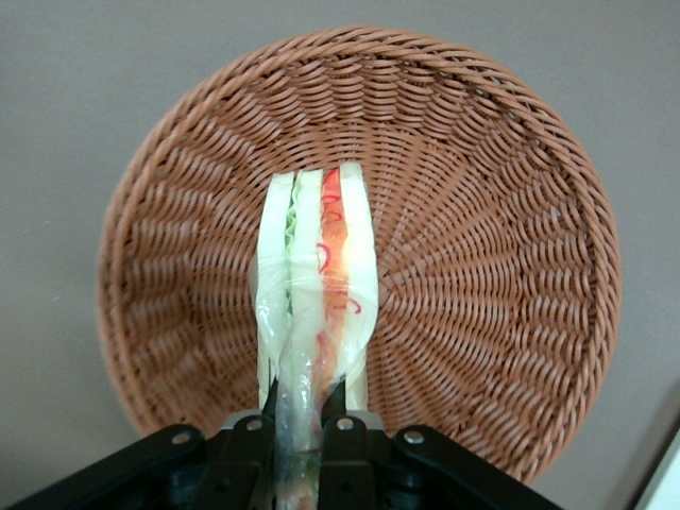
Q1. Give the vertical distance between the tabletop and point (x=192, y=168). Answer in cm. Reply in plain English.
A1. Its height is 3.7 cm.

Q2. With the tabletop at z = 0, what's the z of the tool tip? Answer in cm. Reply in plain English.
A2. The tips are 12.2 cm up.

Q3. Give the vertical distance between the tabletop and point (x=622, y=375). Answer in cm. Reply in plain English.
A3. Its height is 0.0 cm.

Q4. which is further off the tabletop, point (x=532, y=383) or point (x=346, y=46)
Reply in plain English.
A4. It's point (x=346, y=46).

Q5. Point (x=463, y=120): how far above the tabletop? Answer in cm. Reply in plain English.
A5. It's 3.3 cm up.

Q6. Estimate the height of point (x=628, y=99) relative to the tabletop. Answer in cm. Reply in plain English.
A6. It's 0.0 cm up.

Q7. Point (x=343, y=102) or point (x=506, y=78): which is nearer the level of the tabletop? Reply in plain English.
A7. Point (x=343, y=102) is lower.

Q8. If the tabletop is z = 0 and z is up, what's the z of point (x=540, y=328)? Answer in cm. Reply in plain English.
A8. It's 3.0 cm up.

